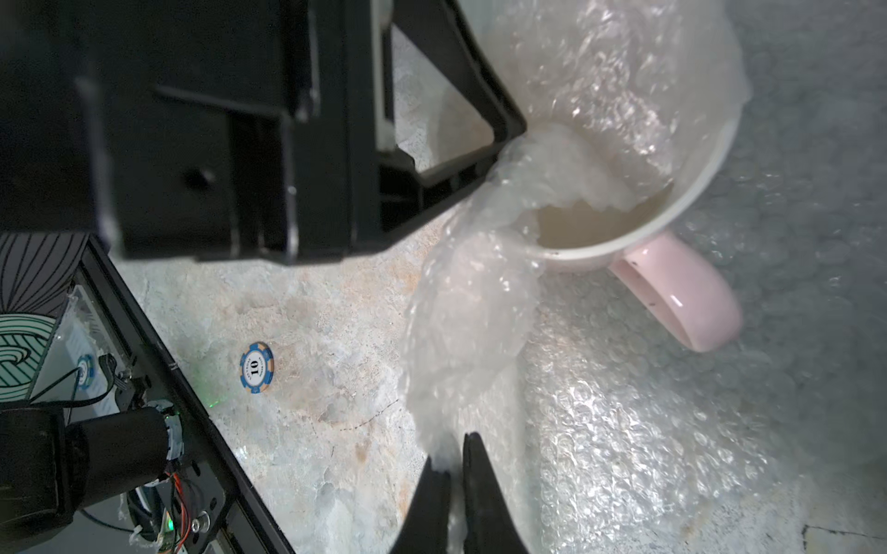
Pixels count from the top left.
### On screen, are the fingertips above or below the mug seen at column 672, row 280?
The fingertips appear below the mug seen at column 672, row 280 in the frame.

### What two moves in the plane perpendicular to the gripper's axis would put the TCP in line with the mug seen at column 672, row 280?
Shift it 61 mm right and 47 mm up.

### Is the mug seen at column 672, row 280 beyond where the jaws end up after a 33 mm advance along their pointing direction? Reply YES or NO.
NO

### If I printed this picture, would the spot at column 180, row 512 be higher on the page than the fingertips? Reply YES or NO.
NO.

